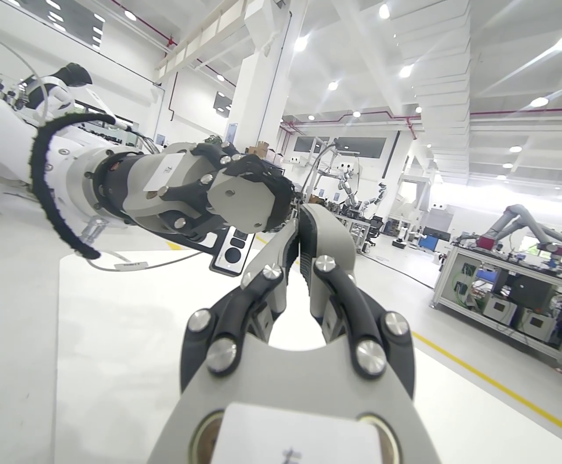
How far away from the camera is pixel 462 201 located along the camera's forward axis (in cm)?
608.1

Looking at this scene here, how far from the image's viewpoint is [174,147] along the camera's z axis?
17.1 centimetres

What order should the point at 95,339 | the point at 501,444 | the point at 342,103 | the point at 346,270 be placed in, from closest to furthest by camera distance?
1. the point at 346,270
2. the point at 95,339
3. the point at 501,444
4. the point at 342,103

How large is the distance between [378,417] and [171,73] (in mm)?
8619

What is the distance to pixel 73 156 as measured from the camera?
0.170 meters

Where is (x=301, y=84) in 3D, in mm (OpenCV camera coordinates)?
(124, -4056, 5970)

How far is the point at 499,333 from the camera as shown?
2.528 metres

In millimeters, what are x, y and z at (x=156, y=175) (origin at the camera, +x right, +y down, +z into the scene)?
(-109, -32, 151)

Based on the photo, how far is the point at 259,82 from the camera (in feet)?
14.482

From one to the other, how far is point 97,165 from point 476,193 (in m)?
8.078

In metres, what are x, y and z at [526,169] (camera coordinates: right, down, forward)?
(6.352, -1.326, 5.427)

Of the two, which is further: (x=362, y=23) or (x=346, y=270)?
(x=362, y=23)

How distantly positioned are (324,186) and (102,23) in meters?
7.401

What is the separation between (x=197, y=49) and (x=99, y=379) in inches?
290.56

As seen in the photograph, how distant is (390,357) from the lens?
2.36 inches

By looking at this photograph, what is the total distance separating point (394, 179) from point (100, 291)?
23.699ft

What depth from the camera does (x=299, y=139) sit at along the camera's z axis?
7232 millimetres

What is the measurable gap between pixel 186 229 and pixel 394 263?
5.150 meters

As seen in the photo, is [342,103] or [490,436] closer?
[490,436]

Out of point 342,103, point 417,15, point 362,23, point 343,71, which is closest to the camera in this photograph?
point 417,15

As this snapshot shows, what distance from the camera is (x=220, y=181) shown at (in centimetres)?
12.5

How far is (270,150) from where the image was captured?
15.424 ft

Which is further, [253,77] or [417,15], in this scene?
[253,77]
